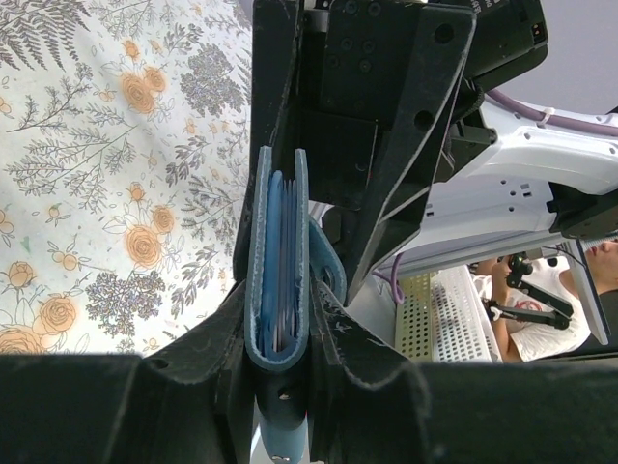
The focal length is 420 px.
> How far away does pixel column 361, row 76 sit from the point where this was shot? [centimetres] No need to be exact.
Its depth is about 19 cm.
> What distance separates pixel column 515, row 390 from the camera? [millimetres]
32 mm.
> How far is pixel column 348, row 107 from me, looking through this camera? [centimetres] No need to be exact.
It's about 20 cm away.
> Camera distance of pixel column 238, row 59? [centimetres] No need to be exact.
66 cm, roughly.
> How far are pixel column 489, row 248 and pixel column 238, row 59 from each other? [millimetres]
Around 565 mm, point to point.
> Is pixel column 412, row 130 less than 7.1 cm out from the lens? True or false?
false
